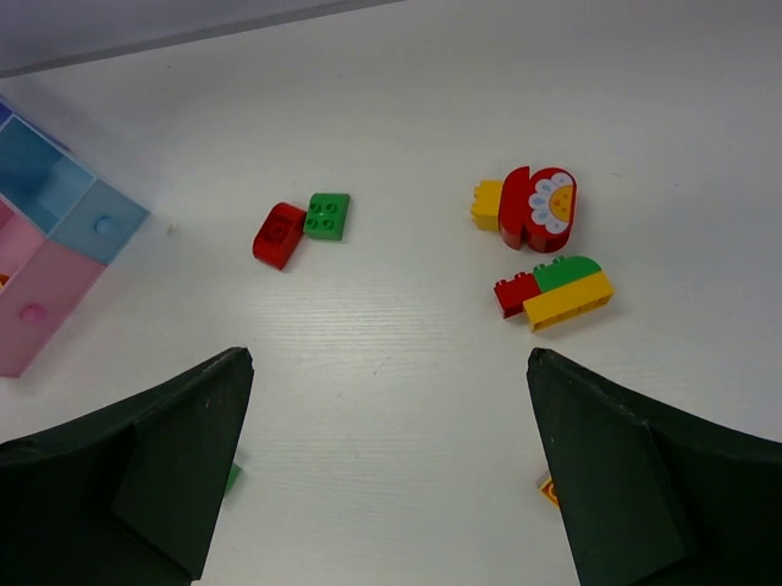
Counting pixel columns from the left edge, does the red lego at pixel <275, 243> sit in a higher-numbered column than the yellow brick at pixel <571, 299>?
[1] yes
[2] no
2
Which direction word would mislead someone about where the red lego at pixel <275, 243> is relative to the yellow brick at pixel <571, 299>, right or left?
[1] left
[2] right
2
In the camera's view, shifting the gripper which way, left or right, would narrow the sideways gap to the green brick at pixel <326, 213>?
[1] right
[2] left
2
